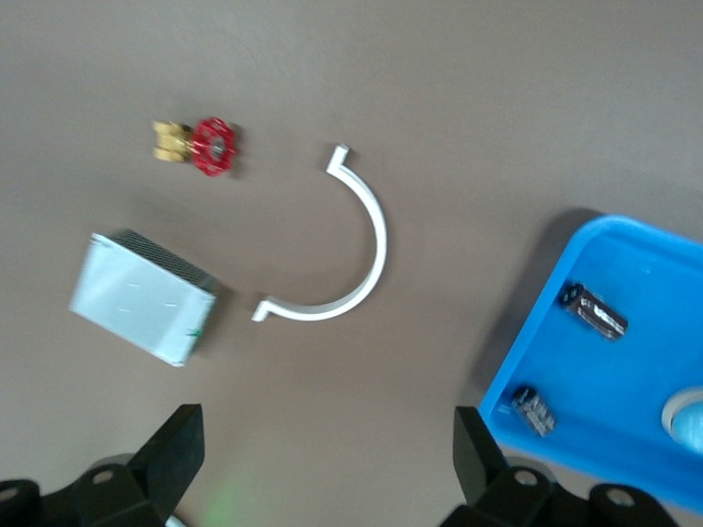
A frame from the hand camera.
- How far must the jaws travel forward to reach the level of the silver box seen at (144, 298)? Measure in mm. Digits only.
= 269
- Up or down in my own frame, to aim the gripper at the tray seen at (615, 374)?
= down
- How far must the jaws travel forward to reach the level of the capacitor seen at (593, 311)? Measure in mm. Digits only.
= 243
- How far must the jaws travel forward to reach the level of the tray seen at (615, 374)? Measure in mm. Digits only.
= 282
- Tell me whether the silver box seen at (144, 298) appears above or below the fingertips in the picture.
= above
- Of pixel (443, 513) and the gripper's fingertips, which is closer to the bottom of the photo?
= pixel (443, 513)
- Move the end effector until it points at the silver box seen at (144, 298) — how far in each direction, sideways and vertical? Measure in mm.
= left: 205, up: 8
